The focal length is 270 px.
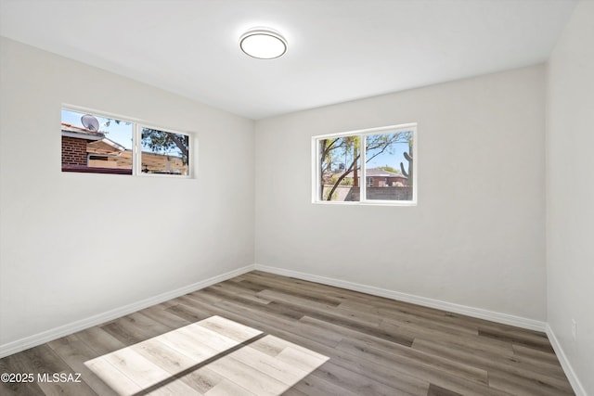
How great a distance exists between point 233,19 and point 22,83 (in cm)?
194

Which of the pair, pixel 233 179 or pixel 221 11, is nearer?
pixel 221 11

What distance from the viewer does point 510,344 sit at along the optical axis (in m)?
2.42

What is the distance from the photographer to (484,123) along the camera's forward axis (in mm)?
2904

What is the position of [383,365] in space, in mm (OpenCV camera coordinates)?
(677, 1310, 2137)

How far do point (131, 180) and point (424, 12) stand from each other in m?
3.23

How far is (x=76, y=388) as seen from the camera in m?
1.87

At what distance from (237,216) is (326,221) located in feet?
4.86

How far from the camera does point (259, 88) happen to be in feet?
11.0

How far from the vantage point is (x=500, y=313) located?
2.84 m

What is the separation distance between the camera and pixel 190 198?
12.4ft

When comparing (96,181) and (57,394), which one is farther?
(96,181)

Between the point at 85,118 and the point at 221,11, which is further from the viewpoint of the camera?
the point at 85,118

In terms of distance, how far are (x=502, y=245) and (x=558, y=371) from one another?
1.14 m

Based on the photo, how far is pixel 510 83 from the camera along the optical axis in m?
2.77

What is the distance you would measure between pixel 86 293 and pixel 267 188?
2747 mm

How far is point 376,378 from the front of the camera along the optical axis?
199 cm

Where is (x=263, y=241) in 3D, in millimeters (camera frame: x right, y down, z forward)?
(-585, 754, 4734)

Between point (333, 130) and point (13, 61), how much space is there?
11.0 feet

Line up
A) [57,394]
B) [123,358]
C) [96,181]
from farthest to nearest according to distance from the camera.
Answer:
[96,181]
[123,358]
[57,394]

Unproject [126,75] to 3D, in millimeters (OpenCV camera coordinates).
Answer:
(-1862, -1340, 2996)

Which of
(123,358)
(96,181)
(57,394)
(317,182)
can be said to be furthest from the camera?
(317,182)

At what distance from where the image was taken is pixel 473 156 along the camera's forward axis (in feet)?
9.73
